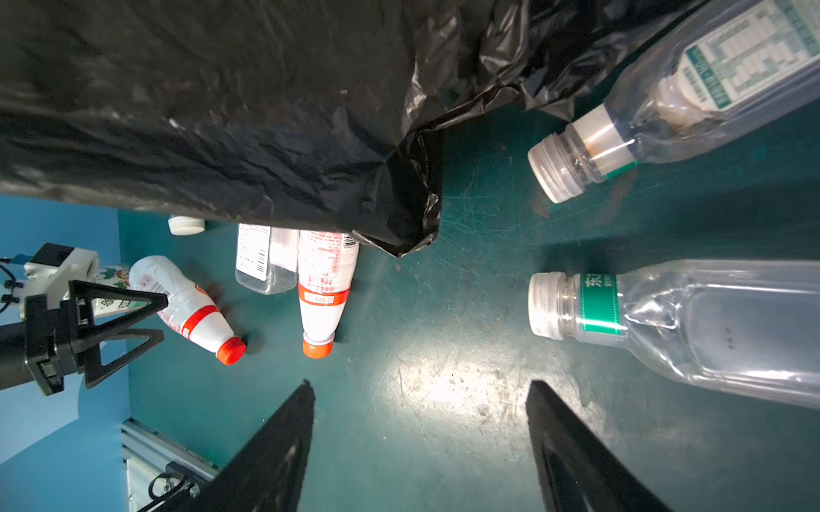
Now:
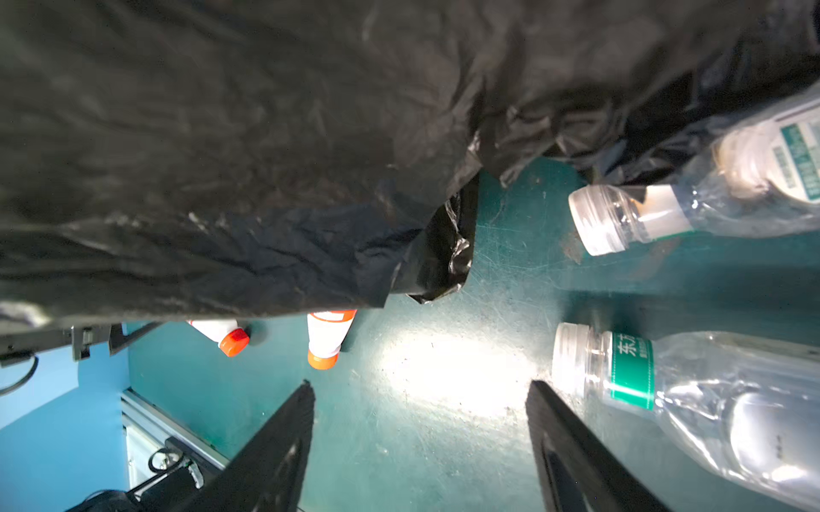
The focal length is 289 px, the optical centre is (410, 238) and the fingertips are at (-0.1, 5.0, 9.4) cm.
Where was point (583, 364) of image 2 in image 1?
[555, 306]
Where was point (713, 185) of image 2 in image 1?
[644, 114]
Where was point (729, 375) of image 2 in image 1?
[680, 282]
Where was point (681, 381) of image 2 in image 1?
[642, 300]
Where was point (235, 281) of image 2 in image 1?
[211, 180]
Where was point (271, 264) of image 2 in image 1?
[242, 172]
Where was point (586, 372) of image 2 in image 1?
[559, 313]
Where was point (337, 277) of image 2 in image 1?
[303, 192]
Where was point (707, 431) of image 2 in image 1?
[669, 341]
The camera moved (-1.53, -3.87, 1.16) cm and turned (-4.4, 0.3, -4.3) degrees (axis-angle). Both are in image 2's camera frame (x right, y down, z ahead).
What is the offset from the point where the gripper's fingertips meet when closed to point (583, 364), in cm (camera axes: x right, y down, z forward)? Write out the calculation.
In image 1: (555, 306)
Lens distortion: small
Corrected for the turn = (555, 306) rotated by (4.4, -0.3, 4.3) degrees = (546, 293)
Shift in y = 293 - 364 = -71 px
Pixels from centre = 293 - 238 = 55 px
Depth = (focal length * move down - pixels from centre * move ahead) / shift = (289 * (-3.87) - 55 * 1.16) / (-71) = (-1118.43 - 63.8) / (-71) = -1182.23 / (-71) = 16.7 cm
Right of the camera: about 10.0 cm
Down from the camera: about 6.8 cm
From the fingertips = (right, down, depth) - fingertips = (10.0, 6.8, 16.7) - (-0.1, 5.0, 9.4) = (10.1, 1.8, 7.3) cm
Between the fingers? no
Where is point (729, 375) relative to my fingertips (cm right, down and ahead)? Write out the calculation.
In image 1: (680, 282)
Lens distortion: small
Corrected for the turn = (680, 282) rotated by (4.4, -0.3, 4.3) degrees = (671, 279)
Shift in y = 279 - 375 = -96 px
Pixels from centre = 279 - 238 = 41 px
Depth = (focal length * move down - pixels from centre * move ahead) / shift = (289 * (-3.87) - 41 * 1.16) / (-96) = (-1118.43 - 47.56) / (-96) = -1165.99 / (-96) = 12.1 cm
Right of the camera: about 13.4 cm
Down from the camera: about 5.5 cm
From the fingertips = (right, down, depth) - fingertips = (13.4, 5.5, 12.1) - (-0.1, 5.0, 9.4) = (13.5, 0.5, 2.7) cm
Between the fingers? no
